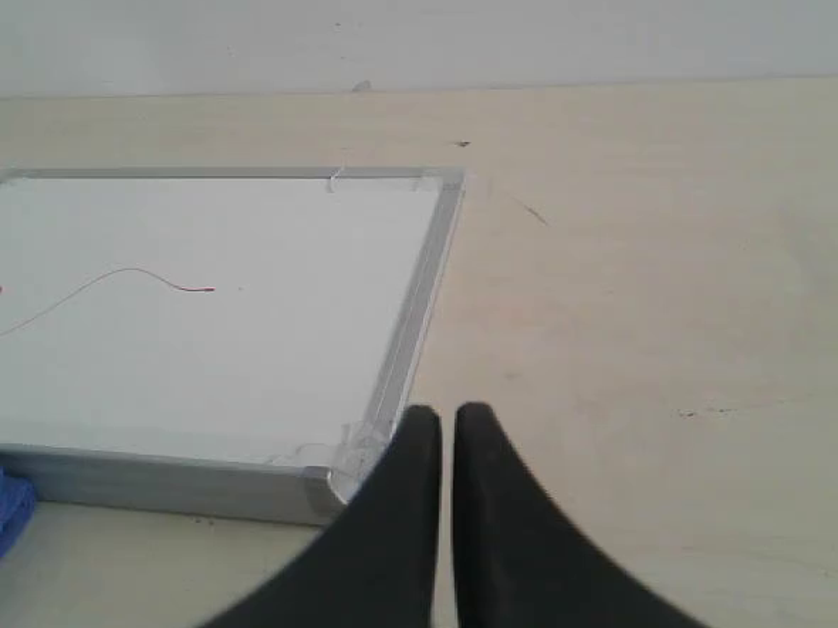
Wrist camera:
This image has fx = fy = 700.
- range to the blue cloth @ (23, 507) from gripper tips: 28.7 centimeters
